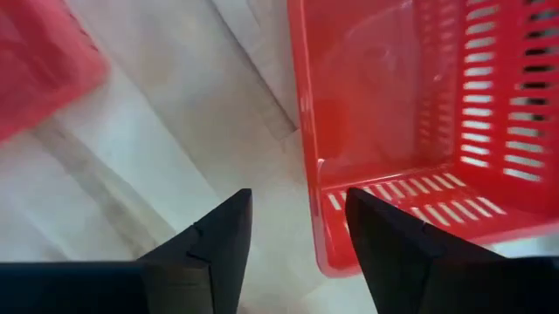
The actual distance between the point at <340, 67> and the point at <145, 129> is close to 0.106 m.
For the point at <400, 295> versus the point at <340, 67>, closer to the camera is the point at <400, 295>.
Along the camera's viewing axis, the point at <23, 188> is 0.143 m out.
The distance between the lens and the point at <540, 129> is 0.124 m.
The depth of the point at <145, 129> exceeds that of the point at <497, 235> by 0.024 m.
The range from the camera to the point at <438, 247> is 0.062 m.
